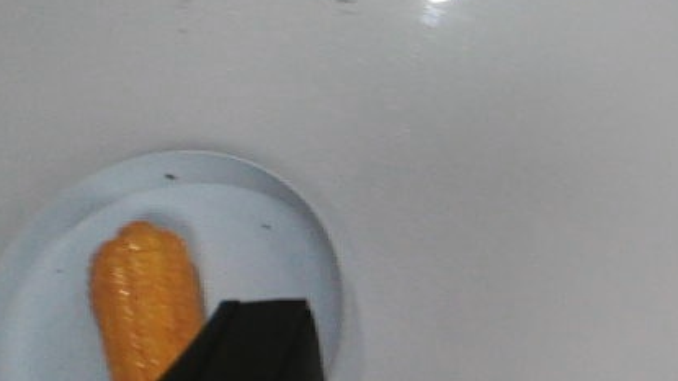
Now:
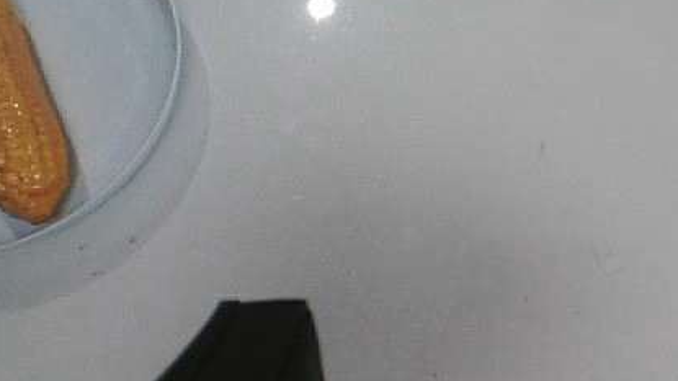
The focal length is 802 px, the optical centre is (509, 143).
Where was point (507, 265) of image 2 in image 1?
out of view
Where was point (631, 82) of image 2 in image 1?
out of view
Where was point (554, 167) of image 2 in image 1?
out of view
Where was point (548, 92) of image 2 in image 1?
out of view
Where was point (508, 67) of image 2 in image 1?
out of view
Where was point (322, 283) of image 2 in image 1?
out of view
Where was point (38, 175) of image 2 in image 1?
out of view
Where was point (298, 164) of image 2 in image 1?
out of view
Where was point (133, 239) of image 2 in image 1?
out of view
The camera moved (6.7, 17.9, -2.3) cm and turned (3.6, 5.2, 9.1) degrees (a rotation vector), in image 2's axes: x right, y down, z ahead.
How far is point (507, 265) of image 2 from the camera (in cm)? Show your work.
In image 1: out of view, so can't triangulate
Depth by eye ≈ 38.4 cm
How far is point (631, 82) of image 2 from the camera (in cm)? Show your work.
In image 1: out of view, so can't triangulate
Depth by eye ≈ 42.0 cm
